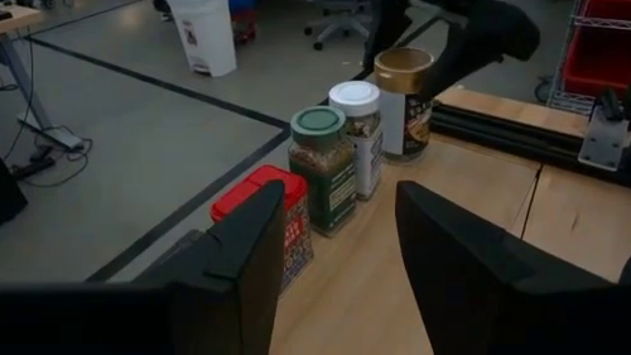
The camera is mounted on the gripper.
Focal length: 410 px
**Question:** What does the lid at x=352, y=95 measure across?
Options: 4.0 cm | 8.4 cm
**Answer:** 4.0 cm

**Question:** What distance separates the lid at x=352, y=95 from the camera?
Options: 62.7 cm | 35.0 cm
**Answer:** 35.0 cm

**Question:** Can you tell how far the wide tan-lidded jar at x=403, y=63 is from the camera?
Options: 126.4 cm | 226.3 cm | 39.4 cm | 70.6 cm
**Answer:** 39.4 cm

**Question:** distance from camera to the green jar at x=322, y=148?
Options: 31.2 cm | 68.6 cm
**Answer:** 31.2 cm

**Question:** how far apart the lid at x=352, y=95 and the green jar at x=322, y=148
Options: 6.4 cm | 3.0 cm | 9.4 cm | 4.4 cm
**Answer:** 6.4 cm

